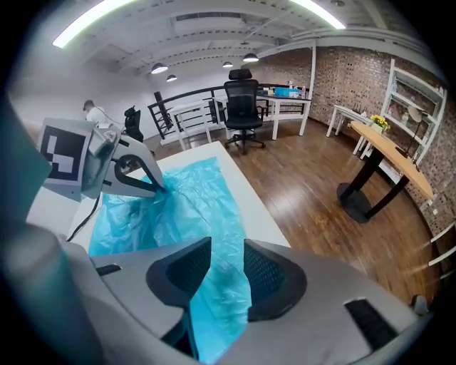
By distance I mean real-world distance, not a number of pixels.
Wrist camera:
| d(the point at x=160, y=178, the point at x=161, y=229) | 89 millimeters |
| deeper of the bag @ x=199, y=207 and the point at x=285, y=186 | The point at x=285, y=186 |
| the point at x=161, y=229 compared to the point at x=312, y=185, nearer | The point at x=161, y=229 |
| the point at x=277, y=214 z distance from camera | 918 millimeters |
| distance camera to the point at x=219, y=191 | 173 millimeters |
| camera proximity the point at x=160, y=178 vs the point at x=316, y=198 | The point at x=160, y=178 |
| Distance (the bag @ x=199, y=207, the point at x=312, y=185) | 1362 millimeters |
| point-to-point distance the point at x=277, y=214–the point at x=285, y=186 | 366 millimeters |
